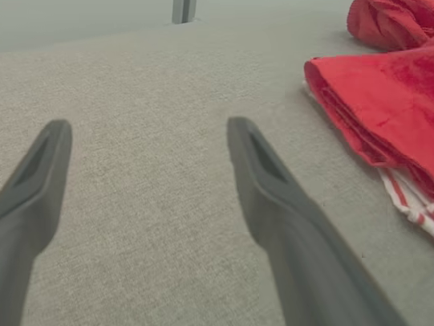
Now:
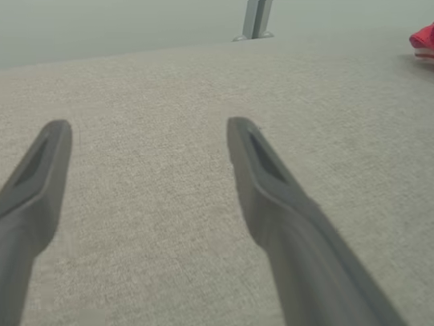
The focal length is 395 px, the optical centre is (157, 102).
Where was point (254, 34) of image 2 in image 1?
[184, 17]
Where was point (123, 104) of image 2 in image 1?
[21, 89]
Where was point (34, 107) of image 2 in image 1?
out of view
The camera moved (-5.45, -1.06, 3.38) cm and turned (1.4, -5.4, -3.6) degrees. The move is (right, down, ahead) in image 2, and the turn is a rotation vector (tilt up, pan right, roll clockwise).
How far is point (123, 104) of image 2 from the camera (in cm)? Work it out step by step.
In image 1: (21, 89)
Lens distortion: small
With the camera's turn undone = (21, 89) rotated by (-1.4, 5.4, 3.6) degrees = (62, 92)
Disparity in x = 62 - 123 = -61 px
Pixels from centre = 62 - 157 = -95 px
Depth = (focal length · move right - pixels from centre · move ahead) / disparity = (395 · (-5.45) - (-95) · 3.38) / (-61) = (-2152.75 - (-321.1)) / (-61) = -1831.65 / (-61) = 30.0 cm
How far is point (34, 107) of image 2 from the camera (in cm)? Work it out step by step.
In image 1: out of view, so can't triangulate
Depth ≈ 29.2 cm
